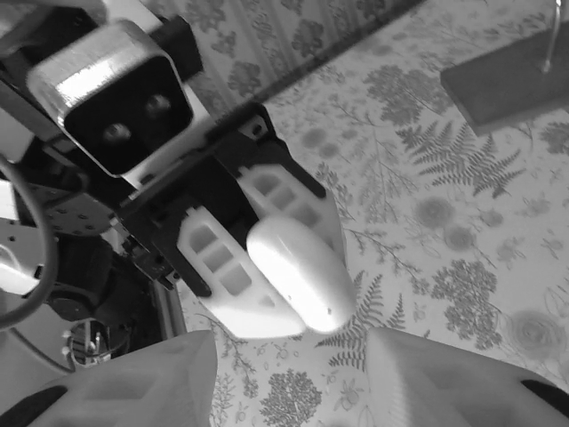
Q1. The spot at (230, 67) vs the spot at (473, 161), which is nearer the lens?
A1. The spot at (473, 161)

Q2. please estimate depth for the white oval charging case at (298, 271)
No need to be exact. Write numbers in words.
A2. Twelve centimetres

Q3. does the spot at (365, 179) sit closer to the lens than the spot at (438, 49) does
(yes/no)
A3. Yes

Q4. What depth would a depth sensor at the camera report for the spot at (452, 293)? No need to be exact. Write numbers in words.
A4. Thirty-three centimetres

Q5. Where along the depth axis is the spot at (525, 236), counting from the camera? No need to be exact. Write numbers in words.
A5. Thirty-four centimetres

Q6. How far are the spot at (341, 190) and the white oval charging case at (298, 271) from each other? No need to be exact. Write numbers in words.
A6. Thirty-four centimetres

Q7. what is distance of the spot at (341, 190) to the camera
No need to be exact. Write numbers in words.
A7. Forty-five centimetres

